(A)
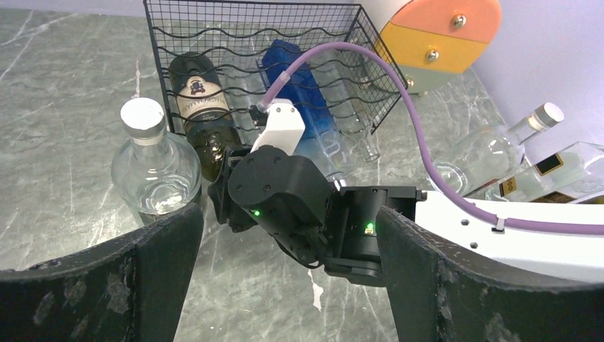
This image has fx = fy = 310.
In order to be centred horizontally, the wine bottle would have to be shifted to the right.
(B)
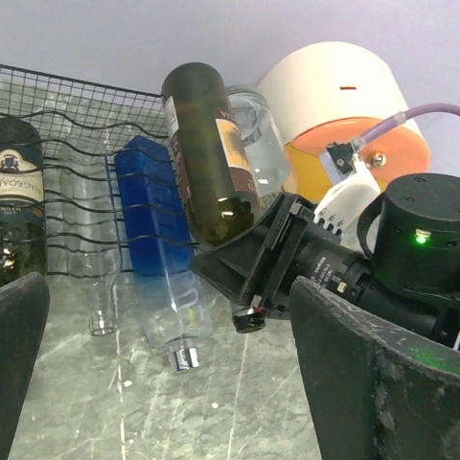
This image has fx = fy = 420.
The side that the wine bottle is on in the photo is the left.
